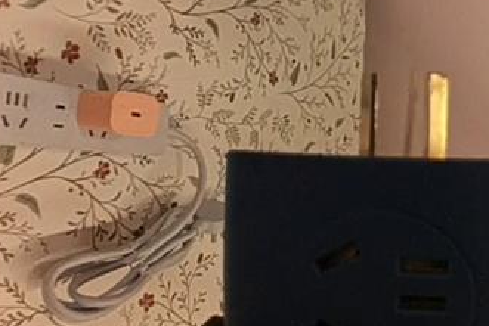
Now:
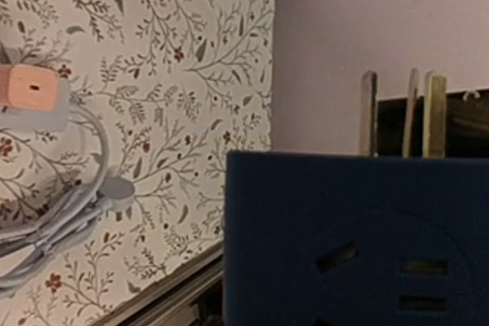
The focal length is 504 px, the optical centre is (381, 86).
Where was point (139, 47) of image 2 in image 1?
[235, 72]
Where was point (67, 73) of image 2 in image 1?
[164, 97]
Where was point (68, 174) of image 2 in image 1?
[165, 197]
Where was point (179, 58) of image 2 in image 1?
[273, 81]
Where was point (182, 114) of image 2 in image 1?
[276, 137]
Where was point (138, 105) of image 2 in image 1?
[233, 128]
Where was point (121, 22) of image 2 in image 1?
[217, 47]
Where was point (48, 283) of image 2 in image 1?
[141, 302]
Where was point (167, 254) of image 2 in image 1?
hidden
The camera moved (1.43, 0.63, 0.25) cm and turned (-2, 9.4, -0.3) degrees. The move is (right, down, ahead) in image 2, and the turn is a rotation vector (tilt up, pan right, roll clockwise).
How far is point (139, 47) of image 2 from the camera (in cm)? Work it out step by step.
Match in image 1: (235, 72)
Lens distortion: too large to triangulate
Estimated depth ≈ 47.8 cm
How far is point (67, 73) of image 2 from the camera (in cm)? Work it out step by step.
Match in image 1: (164, 97)
Lens distortion: too large to triangulate
Estimated depth ≈ 37.9 cm
